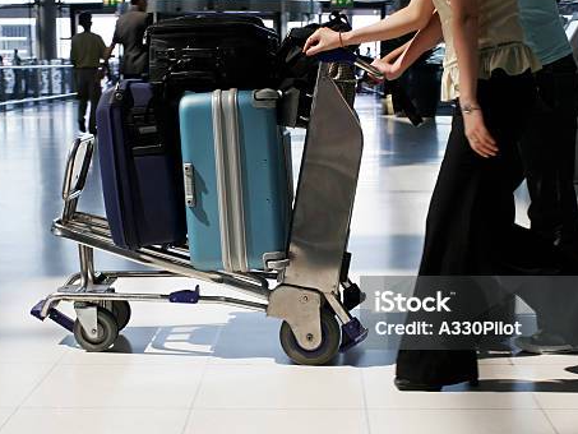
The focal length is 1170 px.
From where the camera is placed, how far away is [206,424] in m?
2.85

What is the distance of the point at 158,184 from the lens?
3358mm

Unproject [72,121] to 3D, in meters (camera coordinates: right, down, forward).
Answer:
(-2.93, -1.28, 15.81)

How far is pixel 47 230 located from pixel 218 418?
333cm

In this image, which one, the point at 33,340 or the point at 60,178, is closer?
the point at 33,340

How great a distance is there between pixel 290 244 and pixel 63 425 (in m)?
0.85

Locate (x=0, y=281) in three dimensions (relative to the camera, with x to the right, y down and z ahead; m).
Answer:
(-1.15, 0.26, 4.66)

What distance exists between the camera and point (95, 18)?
85.1 feet

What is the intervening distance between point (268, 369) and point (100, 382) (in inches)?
18.9

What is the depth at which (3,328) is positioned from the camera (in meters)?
3.88

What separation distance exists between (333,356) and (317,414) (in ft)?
1.55

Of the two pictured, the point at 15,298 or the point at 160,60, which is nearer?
the point at 160,60

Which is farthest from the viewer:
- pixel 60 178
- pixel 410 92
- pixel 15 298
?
pixel 410 92

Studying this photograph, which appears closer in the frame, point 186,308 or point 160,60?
point 160,60

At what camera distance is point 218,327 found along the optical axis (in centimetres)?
387

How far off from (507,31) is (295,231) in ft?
2.67

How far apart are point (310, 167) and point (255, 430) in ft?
2.66

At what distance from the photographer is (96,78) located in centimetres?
1377

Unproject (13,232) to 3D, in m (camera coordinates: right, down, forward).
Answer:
(-1.40, 0.08, 5.95)

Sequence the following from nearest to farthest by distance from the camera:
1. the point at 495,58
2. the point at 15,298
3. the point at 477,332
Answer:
the point at 495,58, the point at 477,332, the point at 15,298

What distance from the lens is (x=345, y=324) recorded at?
339 centimetres

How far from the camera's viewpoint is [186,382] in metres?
3.23

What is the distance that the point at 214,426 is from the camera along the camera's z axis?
9.29ft
